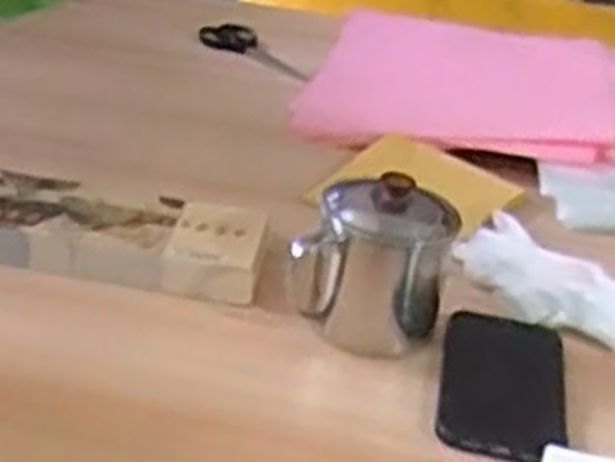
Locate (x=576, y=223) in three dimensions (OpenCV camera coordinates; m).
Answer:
(0.224, -0.007, 0.982)

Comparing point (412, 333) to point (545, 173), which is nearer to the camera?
point (412, 333)

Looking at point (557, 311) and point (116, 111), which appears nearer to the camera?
point (557, 311)

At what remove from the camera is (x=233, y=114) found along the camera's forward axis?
3.603 feet

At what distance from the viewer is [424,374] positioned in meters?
0.754

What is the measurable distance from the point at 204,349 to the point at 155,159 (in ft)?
1.027

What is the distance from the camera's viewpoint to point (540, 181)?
101.2 cm

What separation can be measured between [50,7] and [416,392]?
768mm

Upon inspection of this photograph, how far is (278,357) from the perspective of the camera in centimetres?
75.1

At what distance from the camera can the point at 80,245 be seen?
0.802 metres

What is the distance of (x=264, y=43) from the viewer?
1.299 m

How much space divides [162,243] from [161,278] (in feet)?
0.109

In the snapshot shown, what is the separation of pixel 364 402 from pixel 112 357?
0.161 metres

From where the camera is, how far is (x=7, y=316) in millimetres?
743

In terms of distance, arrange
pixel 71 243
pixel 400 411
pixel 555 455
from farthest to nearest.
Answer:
pixel 71 243 > pixel 400 411 > pixel 555 455

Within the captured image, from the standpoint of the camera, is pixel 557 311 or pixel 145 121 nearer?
pixel 557 311

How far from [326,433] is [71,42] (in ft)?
2.193

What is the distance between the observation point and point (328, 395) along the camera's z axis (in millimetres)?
724

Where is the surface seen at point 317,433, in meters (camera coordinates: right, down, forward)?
(0.006, 0.121, 0.684)

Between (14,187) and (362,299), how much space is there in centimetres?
28.5

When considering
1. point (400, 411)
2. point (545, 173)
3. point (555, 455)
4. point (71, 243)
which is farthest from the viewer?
point (545, 173)

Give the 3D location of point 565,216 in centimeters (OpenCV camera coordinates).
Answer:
(21.7, -1.2, 98.8)

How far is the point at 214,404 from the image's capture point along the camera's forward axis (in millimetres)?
695
